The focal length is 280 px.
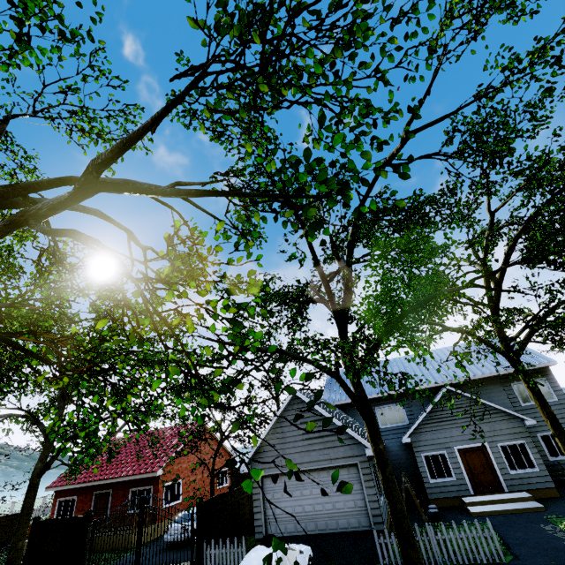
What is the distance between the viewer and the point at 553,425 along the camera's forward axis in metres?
11.6

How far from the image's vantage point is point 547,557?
356 inches

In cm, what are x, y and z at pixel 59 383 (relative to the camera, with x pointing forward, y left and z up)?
(501, 395, -179)

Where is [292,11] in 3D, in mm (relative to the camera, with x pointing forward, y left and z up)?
(3414, -123, 3281)

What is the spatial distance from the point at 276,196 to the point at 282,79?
1771mm

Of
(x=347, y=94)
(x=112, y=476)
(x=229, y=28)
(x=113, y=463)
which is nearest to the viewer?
(x=229, y=28)

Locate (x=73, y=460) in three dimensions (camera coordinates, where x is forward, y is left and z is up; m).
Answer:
(6.04, 4.46, -3.80)

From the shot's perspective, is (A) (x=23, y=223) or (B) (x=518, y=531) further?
(B) (x=518, y=531)

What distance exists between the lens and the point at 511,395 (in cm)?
1859

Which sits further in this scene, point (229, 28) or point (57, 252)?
point (57, 252)

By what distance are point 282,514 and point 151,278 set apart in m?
15.0

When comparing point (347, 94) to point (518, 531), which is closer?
point (347, 94)

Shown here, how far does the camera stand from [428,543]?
1095 cm

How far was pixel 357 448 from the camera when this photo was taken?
13492 mm

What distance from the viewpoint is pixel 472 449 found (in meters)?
15.9

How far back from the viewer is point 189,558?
13828 mm

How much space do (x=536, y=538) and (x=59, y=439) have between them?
1573 cm

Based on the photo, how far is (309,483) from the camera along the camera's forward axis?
44.8 ft

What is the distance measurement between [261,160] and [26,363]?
514 centimetres

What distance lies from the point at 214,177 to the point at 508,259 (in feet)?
45.9

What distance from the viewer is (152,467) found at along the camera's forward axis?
20.1m

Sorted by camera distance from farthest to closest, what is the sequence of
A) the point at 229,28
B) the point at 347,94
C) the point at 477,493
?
the point at 477,493 > the point at 347,94 > the point at 229,28

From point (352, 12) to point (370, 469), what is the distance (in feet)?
50.9
